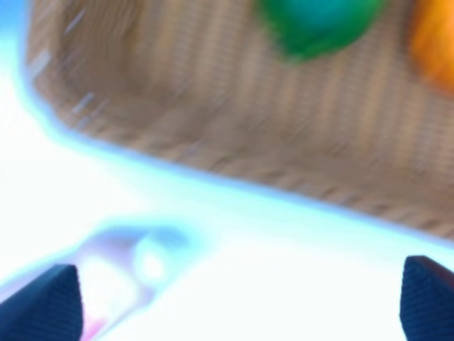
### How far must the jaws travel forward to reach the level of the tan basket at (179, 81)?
That'd be 0.151 m.

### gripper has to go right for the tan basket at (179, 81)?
no

